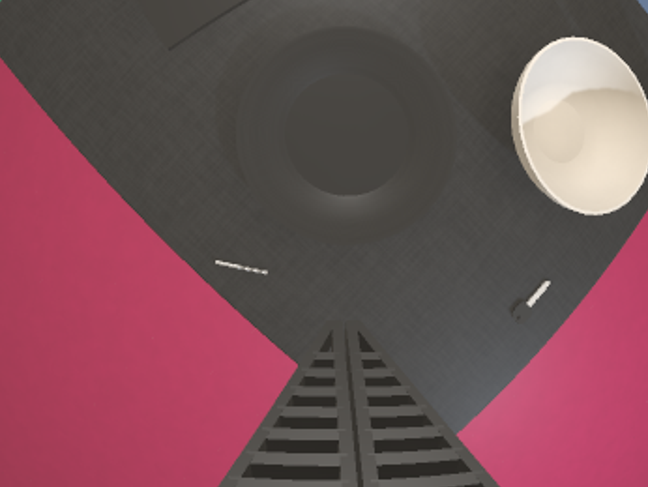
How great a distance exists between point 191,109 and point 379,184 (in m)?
0.183

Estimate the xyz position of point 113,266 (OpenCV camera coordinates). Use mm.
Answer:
(-653, 78, 1222)

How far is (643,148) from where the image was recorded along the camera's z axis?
33.3cm

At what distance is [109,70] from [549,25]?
1.478 ft

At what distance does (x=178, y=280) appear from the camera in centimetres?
123.5

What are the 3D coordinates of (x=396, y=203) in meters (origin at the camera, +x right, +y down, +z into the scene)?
(0.063, -0.035, 0.371)

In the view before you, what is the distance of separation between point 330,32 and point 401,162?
0.132m

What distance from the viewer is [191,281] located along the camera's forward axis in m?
1.237

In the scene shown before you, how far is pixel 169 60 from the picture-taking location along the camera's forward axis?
0.357 metres

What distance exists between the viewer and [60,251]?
120.8 centimetres

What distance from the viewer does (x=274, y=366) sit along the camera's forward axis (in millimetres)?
1280

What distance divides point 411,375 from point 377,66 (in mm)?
294

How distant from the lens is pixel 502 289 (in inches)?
15.64

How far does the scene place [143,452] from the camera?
1.307 metres
